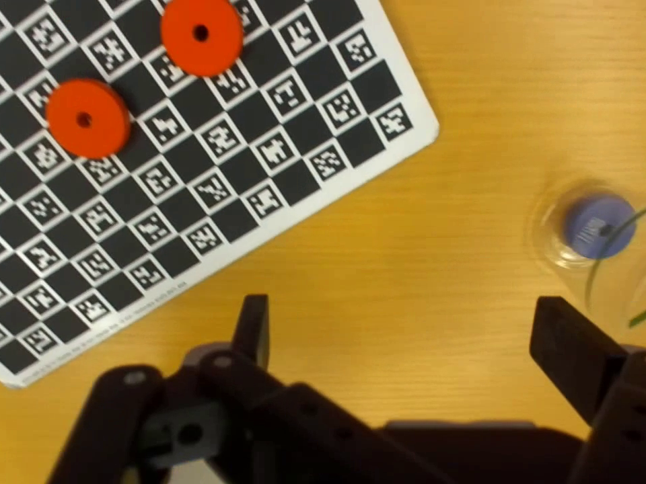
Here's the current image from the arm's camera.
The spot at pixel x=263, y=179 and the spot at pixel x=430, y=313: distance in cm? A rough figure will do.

13 cm

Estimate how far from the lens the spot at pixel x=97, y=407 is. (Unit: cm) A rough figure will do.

10 cm

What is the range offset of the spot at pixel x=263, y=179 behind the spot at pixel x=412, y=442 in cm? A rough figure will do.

17 cm

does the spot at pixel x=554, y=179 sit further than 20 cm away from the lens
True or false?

True

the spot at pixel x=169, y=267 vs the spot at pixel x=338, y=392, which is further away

The spot at pixel x=338, y=392

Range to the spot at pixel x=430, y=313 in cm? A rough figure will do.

30 cm

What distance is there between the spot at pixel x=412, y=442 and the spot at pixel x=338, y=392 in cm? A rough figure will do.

24 cm

